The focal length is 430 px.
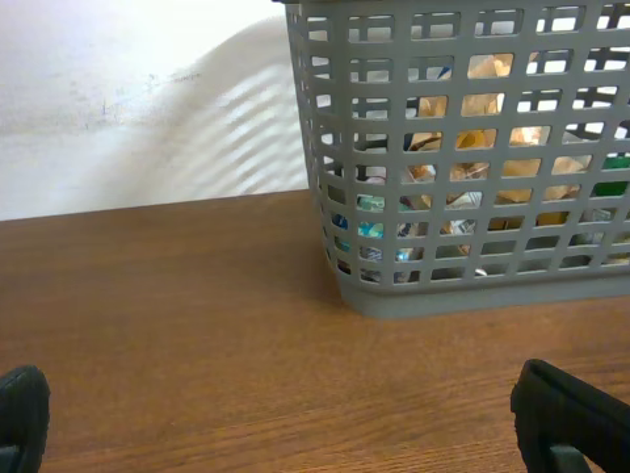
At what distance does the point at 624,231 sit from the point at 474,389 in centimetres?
17.9

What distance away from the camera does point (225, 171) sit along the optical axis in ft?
1.97

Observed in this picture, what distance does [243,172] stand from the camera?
60.8 cm

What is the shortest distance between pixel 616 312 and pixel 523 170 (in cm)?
17.8

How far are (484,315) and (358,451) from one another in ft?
0.58

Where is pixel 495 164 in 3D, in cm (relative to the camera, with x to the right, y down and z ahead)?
(12.2, -4.9, 29.4)

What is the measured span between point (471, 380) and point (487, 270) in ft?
0.31

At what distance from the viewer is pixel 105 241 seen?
516 millimetres

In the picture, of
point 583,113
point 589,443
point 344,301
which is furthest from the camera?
point 344,301

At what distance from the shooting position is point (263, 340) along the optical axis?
359 mm

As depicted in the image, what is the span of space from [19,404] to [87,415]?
0.25 meters

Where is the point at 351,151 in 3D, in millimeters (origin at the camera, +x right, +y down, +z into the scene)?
(24, -57, 290)

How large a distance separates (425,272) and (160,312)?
0.793ft

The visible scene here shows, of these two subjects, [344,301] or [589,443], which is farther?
[344,301]

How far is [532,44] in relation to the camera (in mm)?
247

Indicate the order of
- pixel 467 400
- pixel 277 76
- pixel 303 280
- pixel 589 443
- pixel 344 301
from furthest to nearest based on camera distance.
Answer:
pixel 277 76
pixel 303 280
pixel 344 301
pixel 467 400
pixel 589 443

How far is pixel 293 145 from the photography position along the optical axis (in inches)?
23.69

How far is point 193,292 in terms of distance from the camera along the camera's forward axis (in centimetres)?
41.9

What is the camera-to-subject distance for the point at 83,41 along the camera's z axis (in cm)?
49.2

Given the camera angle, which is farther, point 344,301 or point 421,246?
point 344,301

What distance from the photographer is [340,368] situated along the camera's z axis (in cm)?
33.0

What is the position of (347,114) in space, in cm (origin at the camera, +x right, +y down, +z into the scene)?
(2.0, -7.8, 27.5)
